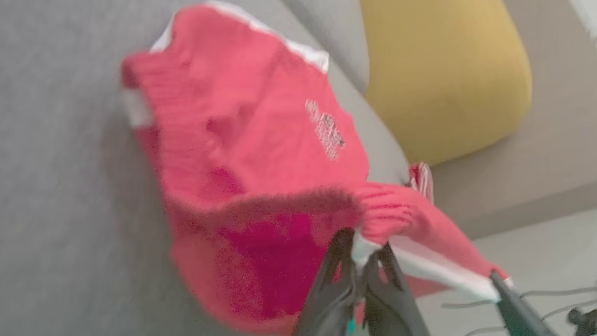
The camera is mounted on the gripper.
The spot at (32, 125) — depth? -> 165mm
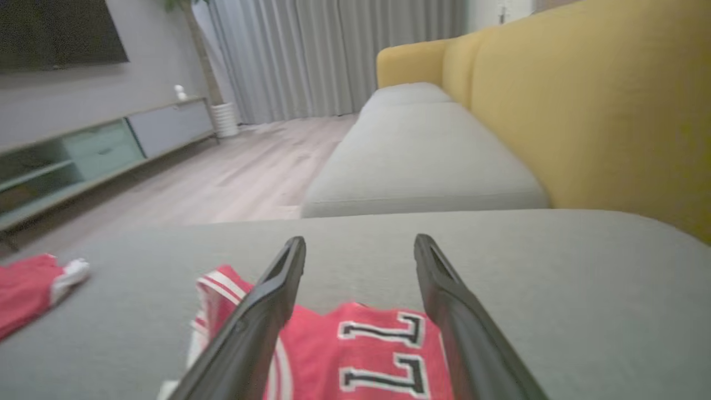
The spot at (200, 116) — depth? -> 2673mm
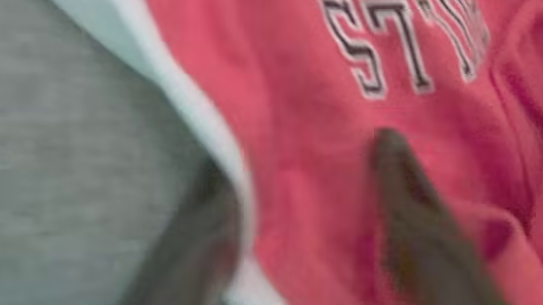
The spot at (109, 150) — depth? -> 86mm
